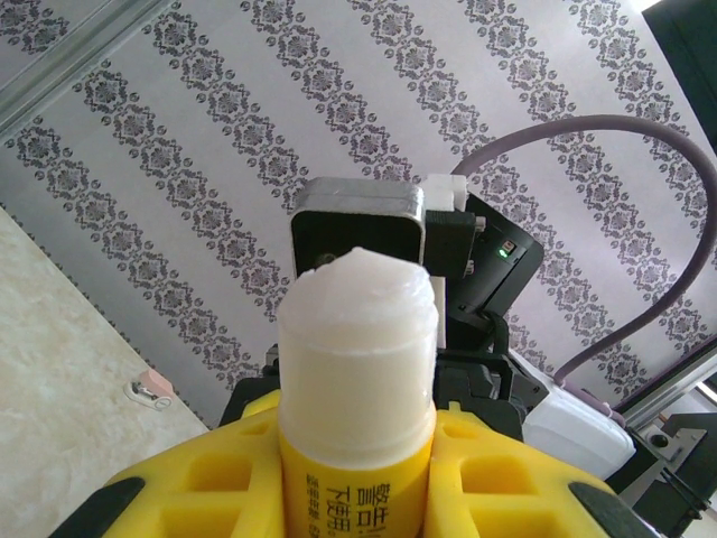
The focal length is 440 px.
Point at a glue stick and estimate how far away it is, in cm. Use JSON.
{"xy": [356, 316], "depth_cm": 6.0}
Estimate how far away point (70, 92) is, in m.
0.648
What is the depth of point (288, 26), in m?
0.654
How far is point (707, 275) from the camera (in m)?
0.776
